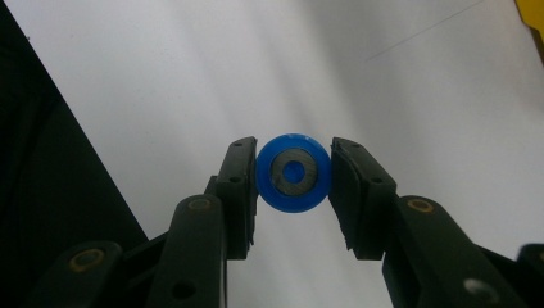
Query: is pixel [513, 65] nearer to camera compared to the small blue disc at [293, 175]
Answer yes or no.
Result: No
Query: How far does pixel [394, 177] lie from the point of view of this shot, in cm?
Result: 22cm
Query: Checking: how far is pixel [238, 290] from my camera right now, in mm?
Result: 226mm
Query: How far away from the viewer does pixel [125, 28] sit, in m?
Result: 0.20m
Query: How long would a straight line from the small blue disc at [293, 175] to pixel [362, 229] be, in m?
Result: 0.03m
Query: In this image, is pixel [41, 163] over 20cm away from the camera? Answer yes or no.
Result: Yes
